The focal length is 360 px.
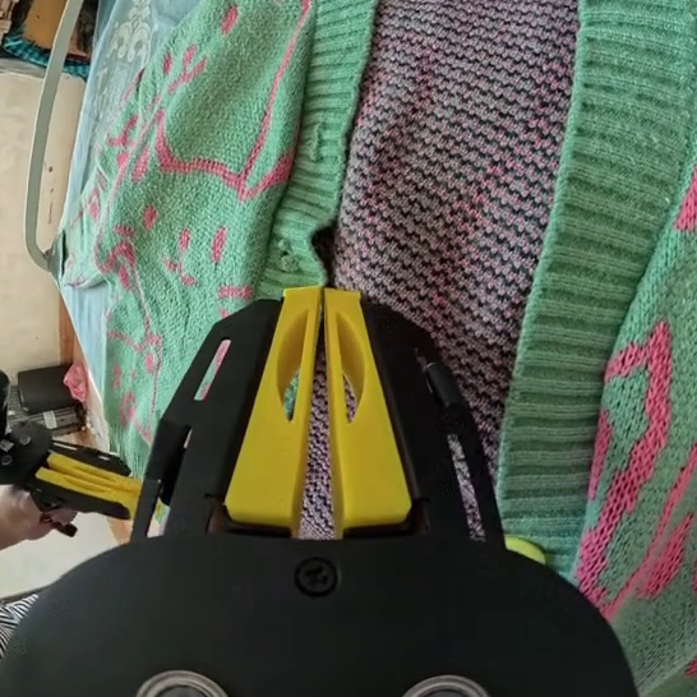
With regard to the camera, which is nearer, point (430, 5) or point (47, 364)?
point (430, 5)

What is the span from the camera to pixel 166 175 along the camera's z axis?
0.22 meters

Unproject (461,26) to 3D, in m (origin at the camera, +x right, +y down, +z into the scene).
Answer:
(0.053, -0.136, 0.111)

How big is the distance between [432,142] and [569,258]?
0.07 metres

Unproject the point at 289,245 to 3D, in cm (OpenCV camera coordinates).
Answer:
(-3.1, -5.3, 17.9)

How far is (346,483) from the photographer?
0.07m

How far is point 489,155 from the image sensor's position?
0.392ft

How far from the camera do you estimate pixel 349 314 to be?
0.349 ft

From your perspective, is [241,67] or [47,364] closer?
[241,67]

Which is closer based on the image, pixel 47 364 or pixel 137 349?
pixel 137 349

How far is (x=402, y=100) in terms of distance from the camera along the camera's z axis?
0.436 feet

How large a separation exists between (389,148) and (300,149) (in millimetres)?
56

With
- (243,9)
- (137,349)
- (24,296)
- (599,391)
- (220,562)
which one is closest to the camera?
(220,562)

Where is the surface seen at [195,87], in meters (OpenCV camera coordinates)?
(-0.102, -0.176, 0.188)

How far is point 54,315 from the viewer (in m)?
2.75

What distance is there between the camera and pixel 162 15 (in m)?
0.27

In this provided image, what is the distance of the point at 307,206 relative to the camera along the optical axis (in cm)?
17.0

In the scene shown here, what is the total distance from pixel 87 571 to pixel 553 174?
163mm

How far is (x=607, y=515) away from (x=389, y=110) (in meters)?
0.18

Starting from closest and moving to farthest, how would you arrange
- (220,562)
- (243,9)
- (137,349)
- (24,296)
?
(220,562), (243,9), (137,349), (24,296)

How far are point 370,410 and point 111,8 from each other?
81.5cm

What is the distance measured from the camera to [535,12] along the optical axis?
0.09m

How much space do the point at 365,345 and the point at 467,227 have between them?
7.2cm
